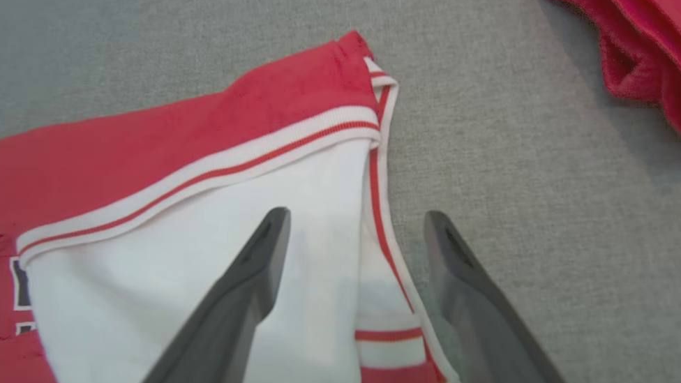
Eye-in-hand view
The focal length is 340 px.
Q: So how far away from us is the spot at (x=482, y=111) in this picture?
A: Looks like 154 millimeters.
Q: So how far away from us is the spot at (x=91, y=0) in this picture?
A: Looks like 244 millimeters.
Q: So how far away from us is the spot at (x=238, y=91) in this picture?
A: Looks like 171 millimeters.
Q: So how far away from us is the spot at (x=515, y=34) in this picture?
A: Looks like 164 millimeters.
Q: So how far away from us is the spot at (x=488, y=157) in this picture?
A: Looks like 148 millimeters.
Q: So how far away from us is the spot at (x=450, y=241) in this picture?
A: Looks like 93 millimeters.
